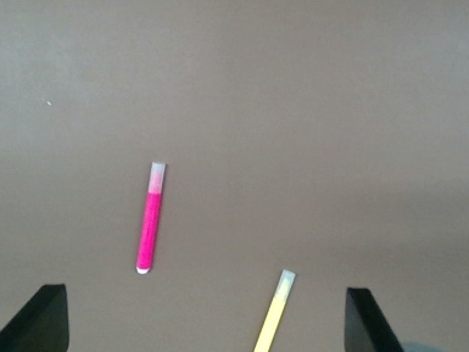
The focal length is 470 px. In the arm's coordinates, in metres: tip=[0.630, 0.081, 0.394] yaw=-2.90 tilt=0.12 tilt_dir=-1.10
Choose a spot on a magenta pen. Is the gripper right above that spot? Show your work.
Magenta pen: at (146, 250)
Spot straight below the gripper: (240, 176)
Error right in the picture: about -0.113 m
Error up in the picture: about -0.086 m
Picture right, in the arm's axes = (cos(yaw), sin(yaw)) = (cos(-2.90), sin(-2.90)) = (-0.971, -0.239)
Picture up, in the arm's axes = (-sin(yaw), cos(yaw)) = (0.239, -0.971)
Move = error right * picture right + error up * picture up = -0.113 * (-0.971, -0.239) + (-0.086) * (0.239, -0.971) = (0.089, 0.111) m
Goal = tip + move = (0.630, 0.081) + (0.089, 0.111) = (0.719, 0.192) m
Length of the move = sqrt(0.089^2 + 0.111^2) = 0.142 m
Lined up (within 0.02 m)? 0.142 >= 0.02, so no
